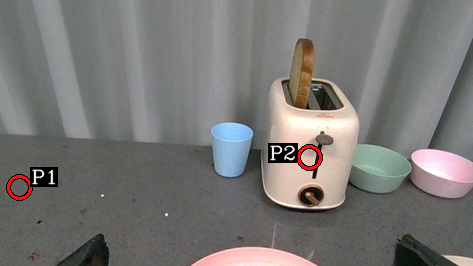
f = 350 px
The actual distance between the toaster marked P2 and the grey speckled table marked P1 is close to 0.498 meters.
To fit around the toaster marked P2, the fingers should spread 0.137 meters.
